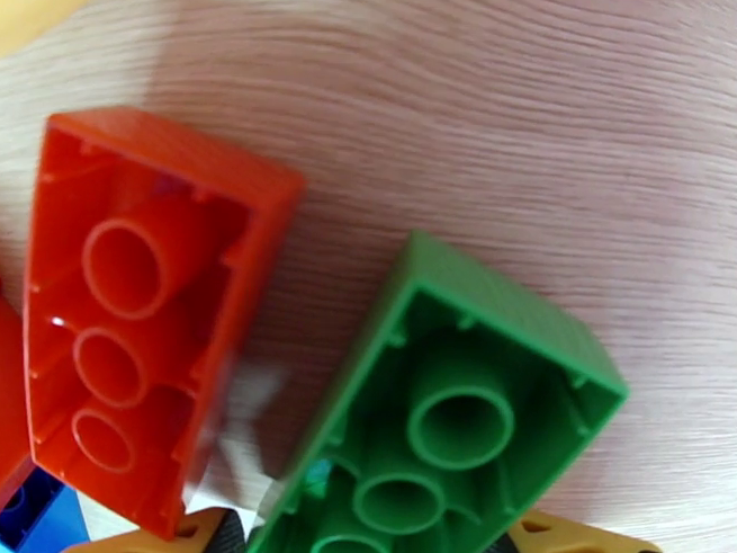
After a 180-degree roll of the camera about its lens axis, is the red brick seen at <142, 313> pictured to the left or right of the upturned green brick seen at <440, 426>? right
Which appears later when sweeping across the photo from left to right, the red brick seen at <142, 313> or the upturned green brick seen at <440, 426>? the upturned green brick
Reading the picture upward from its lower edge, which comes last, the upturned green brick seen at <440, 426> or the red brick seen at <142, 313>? the red brick
